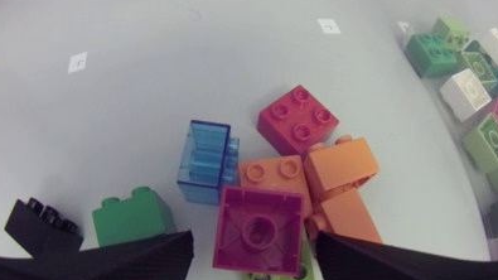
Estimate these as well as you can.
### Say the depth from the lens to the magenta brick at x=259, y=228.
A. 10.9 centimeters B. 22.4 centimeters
A

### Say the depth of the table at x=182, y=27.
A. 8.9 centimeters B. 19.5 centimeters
B

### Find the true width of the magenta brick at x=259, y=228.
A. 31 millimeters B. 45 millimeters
A

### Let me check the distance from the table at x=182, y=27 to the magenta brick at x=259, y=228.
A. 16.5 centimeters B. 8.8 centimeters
A

